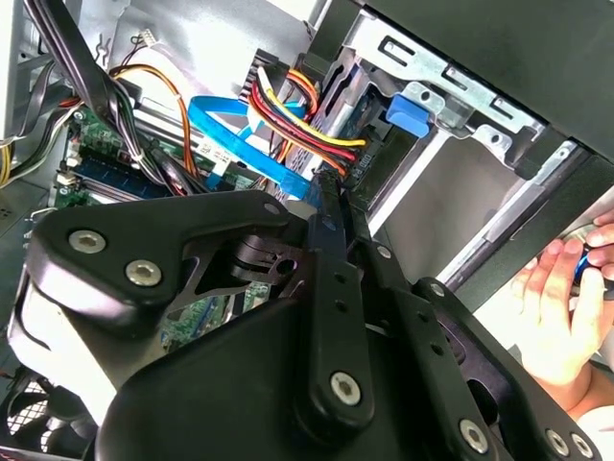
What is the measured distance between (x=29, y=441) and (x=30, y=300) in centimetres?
32.3

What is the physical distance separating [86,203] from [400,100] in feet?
0.953

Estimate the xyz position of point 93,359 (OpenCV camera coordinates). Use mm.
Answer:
(-36, 22, 64)

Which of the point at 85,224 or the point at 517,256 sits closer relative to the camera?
the point at 85,224

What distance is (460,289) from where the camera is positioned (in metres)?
0.179

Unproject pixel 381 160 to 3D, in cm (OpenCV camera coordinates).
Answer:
(3.3, -2.9, 16.3)

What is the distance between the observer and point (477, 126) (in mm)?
150

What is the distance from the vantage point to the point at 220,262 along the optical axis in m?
0.108

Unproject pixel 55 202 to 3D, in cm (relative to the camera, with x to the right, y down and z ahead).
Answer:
(-21.6, -2.3, 32.6)

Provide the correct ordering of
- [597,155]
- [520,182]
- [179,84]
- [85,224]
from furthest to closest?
[179,84], [520,182], [597,155], [85,224]

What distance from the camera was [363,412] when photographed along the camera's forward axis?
0.202 ft

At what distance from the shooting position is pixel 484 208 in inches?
7.88

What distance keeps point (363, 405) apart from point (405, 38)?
109 millimetres

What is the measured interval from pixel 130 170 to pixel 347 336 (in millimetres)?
278

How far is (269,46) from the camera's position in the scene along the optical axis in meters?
0.274

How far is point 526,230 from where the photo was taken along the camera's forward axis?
160mm

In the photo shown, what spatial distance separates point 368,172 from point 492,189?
7.7 cm

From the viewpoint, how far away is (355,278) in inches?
3.74

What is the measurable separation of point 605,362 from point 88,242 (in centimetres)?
71.8

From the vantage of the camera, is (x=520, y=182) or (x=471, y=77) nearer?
(x=471, y=77)

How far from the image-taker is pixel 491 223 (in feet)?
0.547

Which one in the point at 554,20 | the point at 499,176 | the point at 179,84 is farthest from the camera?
the point at 179,84

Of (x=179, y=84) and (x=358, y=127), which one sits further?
(x=179, y=84)
